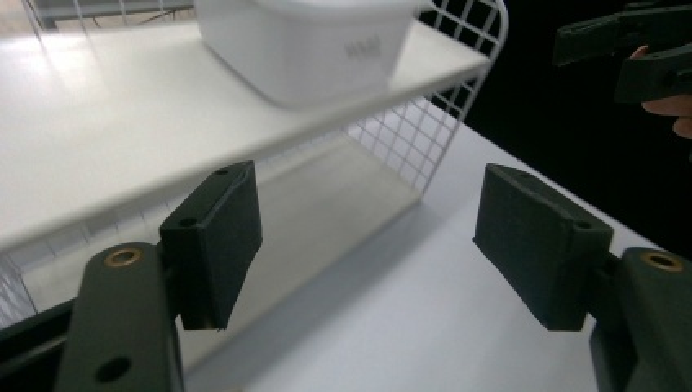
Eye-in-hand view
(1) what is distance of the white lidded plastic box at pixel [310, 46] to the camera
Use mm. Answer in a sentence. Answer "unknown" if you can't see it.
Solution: The estimated depth of the white lidded plastic box at pixel [310, 46] from the camera is 196 millimeters.
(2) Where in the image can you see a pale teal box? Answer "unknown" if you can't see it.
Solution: unknown
